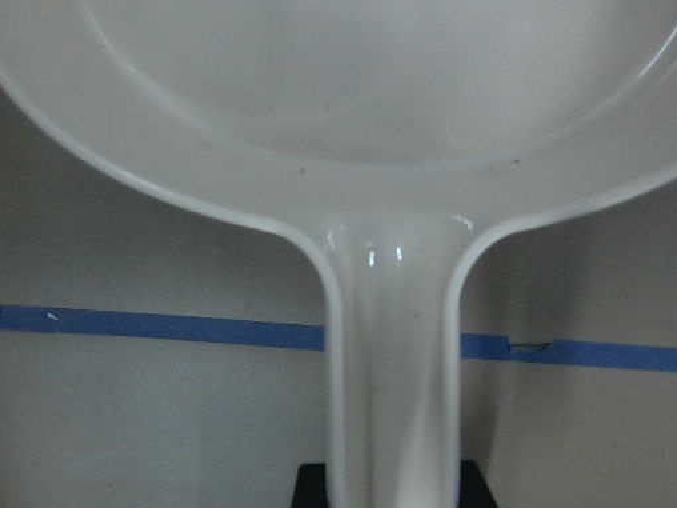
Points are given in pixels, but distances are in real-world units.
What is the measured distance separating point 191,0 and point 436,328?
0.126 metres

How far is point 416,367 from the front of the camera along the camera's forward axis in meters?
0.149

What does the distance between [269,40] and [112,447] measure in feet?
0.550

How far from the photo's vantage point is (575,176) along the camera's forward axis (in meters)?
0.163

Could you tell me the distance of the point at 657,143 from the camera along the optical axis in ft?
0.519

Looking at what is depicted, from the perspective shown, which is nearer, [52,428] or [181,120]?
[181,120]

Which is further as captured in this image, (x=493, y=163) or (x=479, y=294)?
(x=479, y=294)

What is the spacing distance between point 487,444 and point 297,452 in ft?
0.243

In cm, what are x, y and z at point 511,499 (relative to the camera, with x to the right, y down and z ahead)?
(6.9, 9.8, 24.2)

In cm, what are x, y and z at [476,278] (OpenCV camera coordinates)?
(4.9, 0.9, 22.1)

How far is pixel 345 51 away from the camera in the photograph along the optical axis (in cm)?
19.6

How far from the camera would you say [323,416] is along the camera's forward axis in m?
0.238

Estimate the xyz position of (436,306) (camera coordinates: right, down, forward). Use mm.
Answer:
(24, 13, 150)

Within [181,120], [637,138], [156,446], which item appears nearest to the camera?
[637,138]

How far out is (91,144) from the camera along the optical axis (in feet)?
0.494

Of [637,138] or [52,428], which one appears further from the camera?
[52,428]

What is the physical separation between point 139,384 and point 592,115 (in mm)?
187

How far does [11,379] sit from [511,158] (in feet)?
0.669

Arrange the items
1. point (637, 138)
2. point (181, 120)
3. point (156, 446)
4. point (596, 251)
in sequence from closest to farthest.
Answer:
1. point (637, 138)
2. point (181, 120)
3. point (596, 251)
4. point (156, 446)

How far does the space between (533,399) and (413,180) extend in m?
0.103

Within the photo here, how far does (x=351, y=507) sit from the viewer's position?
0.138 meters

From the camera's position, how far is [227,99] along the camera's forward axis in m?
0.196

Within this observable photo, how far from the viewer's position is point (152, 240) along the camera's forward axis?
0.737ft
